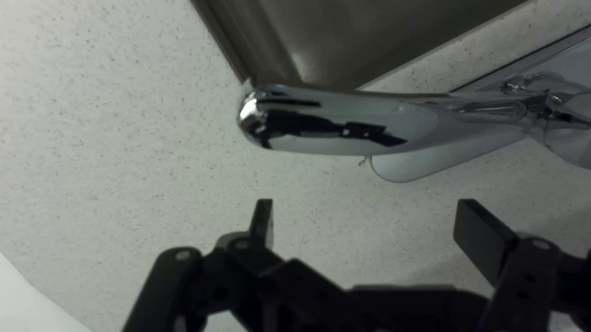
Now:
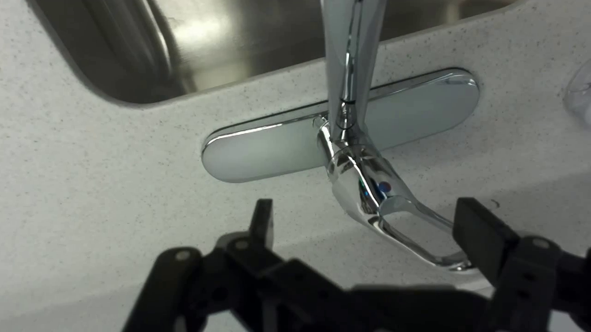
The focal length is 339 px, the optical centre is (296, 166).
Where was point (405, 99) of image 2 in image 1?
out of view
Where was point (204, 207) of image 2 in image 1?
[370, 217]
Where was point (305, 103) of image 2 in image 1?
[481, 73]
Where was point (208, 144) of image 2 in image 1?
hidden
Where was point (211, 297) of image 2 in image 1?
on the gripper
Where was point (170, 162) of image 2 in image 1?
[335, 170]
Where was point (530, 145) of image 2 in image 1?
out of view
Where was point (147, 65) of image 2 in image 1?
hidden
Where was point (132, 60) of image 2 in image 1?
hidden
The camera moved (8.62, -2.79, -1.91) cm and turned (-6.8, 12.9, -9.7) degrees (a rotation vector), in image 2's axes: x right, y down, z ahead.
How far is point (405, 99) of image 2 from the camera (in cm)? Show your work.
Match in image 1: out of view, so can't triangulate
Depth ≈ 29.6 cm
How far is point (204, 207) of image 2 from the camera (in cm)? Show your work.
Match in image 1: (370, 217)
Lens distortion: small
With the camera's turn undone = (370, 217) rotated by (6.8, -12.9, 9.7) degrees = (286, 181)
Disparity in x = 286 - 204 = 82 px
Pixels from centre = 286 - 296 = -10 px
Depth = (focal length · move right - pixels from centre · move ahead) / disparity = (339 · 8.62 - (-10) · (-1.91)) / 82 = (2922.18 - 19.1) / 82 = 2903.08 / 82 = 35.4 cm
